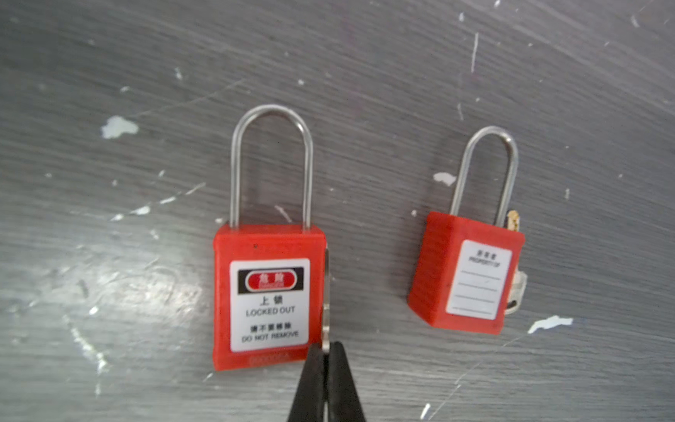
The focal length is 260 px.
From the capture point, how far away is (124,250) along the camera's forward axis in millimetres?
93

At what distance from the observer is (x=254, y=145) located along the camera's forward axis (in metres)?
0.102

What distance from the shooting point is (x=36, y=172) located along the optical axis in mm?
82

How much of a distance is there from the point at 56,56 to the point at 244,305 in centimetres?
9.9

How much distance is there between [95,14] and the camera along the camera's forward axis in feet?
0.269

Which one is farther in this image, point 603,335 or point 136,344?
point 603,335

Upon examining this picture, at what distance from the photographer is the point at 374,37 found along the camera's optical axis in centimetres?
11.1

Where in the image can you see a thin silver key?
[326, 294]

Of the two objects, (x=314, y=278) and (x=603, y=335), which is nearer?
(x=314, y=278)

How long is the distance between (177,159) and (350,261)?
0.081m

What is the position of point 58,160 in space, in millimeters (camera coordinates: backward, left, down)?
(-84, 95, -16)

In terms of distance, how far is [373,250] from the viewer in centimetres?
12.2

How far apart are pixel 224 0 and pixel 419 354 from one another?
0.170 m

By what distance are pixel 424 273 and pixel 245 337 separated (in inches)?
3.15

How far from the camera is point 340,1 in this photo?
10.5cm

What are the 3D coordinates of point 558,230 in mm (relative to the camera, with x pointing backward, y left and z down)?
(-155, -126, 10)

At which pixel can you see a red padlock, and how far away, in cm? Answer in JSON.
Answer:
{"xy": [268, 294], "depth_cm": 9.0}

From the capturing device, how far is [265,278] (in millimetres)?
89

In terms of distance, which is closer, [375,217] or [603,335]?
[375,217]
